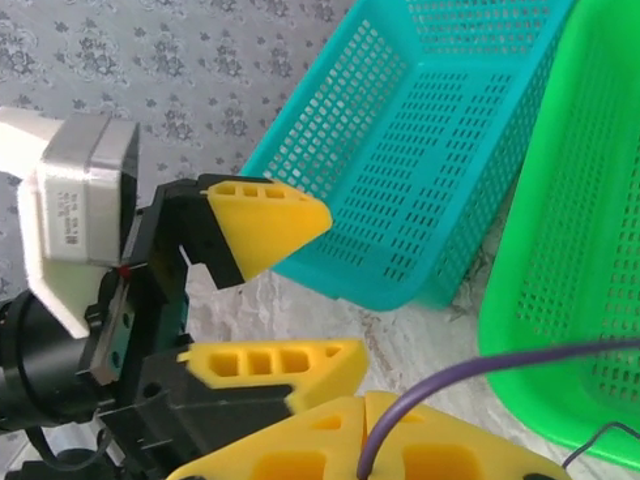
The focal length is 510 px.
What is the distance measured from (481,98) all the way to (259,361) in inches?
17.51

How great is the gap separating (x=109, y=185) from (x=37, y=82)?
0.525 metres

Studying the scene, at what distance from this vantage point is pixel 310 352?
0.178 metres

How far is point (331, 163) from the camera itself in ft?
1.901

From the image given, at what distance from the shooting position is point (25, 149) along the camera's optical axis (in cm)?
18.0

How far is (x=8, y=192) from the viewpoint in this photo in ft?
2.007

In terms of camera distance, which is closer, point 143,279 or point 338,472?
point 338,472

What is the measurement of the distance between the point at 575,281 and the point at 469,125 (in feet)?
0.735

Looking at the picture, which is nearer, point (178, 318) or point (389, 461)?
point (389, 461)

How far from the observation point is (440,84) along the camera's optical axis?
0.576 meters

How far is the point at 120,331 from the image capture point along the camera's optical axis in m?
0.197

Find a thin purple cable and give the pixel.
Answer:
(487,365)

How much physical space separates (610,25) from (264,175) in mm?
343

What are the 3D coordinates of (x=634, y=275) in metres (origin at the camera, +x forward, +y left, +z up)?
(0.354, -0.229, -0.026)

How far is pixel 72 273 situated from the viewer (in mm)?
188

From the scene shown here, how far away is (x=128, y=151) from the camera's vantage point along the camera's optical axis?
0.173 metres

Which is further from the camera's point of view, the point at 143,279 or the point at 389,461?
the point at 143,279

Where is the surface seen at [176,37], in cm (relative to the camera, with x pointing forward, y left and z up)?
(66.9, 18.5, 26.4)
